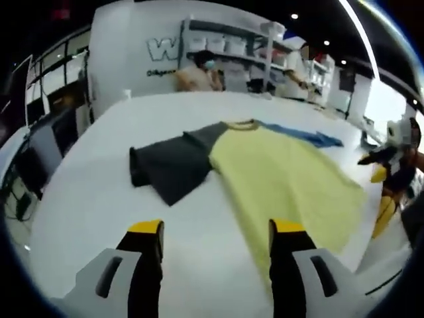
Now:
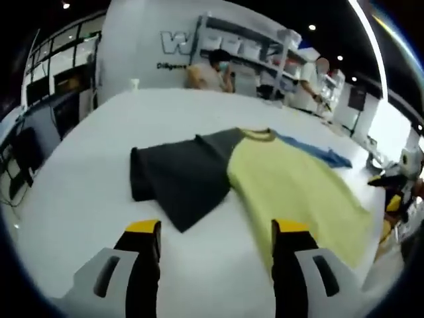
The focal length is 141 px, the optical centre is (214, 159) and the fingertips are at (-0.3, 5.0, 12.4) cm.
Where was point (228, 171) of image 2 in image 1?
[211, 158]
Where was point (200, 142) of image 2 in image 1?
[187, 137]
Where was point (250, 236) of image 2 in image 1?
[233, 219]
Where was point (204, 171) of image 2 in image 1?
[190, 159]
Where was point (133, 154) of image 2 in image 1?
[131, 152]
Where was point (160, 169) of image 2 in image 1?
[153, 161]
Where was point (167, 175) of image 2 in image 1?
[159, 165]
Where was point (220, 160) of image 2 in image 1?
[205, 150]
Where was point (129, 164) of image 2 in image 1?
[128, 161]
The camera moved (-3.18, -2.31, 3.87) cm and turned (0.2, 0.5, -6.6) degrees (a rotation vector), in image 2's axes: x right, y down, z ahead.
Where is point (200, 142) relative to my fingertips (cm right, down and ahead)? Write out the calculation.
In image 1: (187, 137)
Lens distortion: small
Corrected for the turn = (187, 137) rotated by (-0.2, -0.5, 6.6) degrees = (188, 134)
Parallax in x = 188 - 200 = -12 px
Pixels from centre = 188 - 214 = -26 px
Depth = (focal length * move right - pixels from centre * move ahead) / parallax = (141 * (-3.18) - (-26) * 3.87) / (-12) = (-448.38 - (-100.62)) / (-12) = -347.76 / (-12) = 29.0 cm
Right of the camera = (x - centre x) * depth / focal length = (200 - 214) * 29.0 / 141 = -2.9 cm
Down from the camera = (y - centre y) * depth / focal length = (142 - 159) * 29.0 / 141 = -3.5 cm
Offset = (right, down, depth) - fingertips = (-2.9, -3.5, 29.0) - (-0.3, 5.0, 12.4) = (-2.6, -8.5, 16.6) cm
Would the fingertips close on that exact spot? no
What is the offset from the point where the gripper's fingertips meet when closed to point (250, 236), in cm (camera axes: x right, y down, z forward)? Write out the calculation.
In image 1: (233, 219)
Lens distortion: too large to triangulate
Depth ~ 14.9 cm
Right of the camera ~ 4.3 cm
Down from the camera ~ 9.4 cm
Offset = (right, down, depth) - fingertips = (4.3, 9.4, 14.9) - (-0.3, 5.0, 12.4) = (4.6, 4.4, 2.5) cm
Would the fingertips close on that exact spot? no
